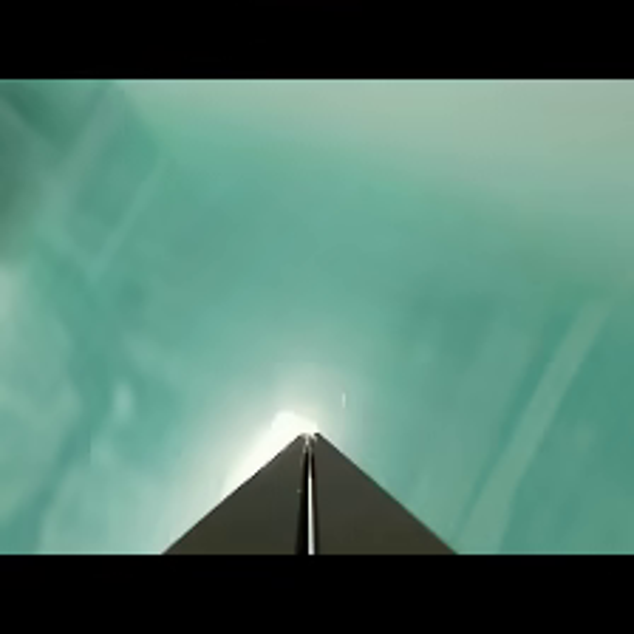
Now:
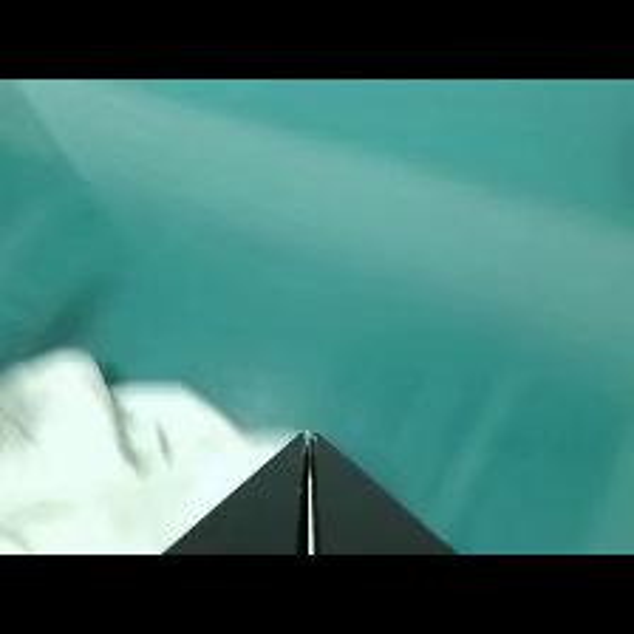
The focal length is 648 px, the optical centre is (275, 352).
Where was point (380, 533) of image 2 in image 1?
on the gripper
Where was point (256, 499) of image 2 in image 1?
on the gripper
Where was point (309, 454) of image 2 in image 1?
on the gripper
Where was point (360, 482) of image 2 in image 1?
on the gripper
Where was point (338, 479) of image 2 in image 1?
on the gripper
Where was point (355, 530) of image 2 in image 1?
on the gripper
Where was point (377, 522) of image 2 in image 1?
on the gripper
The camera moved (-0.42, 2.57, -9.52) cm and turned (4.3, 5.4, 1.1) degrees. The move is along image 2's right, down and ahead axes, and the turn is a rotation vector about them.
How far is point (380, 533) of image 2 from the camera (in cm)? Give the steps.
Same point in image 1: it moves with the camera, so can't triangulate
Depth ≈ 11.1 cm
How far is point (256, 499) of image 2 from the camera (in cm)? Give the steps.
Same point in image 1: it moves with the camera, so can't triangulate
Depth ≈ 12.4 cm
